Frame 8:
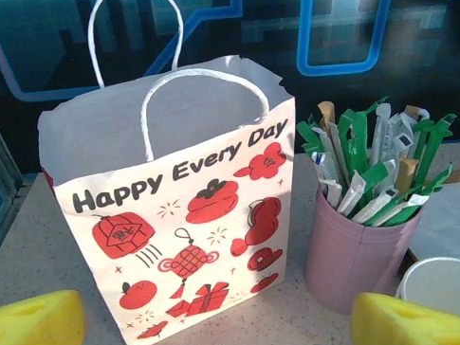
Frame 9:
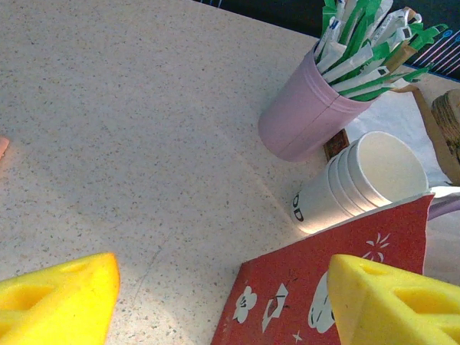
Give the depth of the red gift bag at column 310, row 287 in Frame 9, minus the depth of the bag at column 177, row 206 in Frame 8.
-12.4 centimeters.
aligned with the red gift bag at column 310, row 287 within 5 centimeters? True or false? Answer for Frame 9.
False.
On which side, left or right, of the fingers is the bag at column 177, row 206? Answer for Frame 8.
Left.
